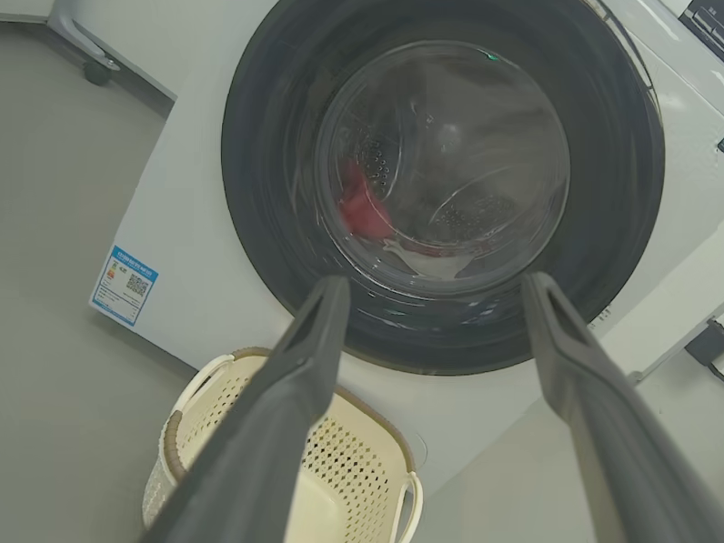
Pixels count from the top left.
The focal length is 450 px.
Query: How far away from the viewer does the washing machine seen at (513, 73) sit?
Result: The range from the camera to the washing machine seen at (513, 73) is 45.7 cm.
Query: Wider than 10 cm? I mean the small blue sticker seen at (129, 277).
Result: No.
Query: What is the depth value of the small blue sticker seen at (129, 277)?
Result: From where the picture was taken, the small blue sticker seen at (129, 277) is about 56.1 cm away.
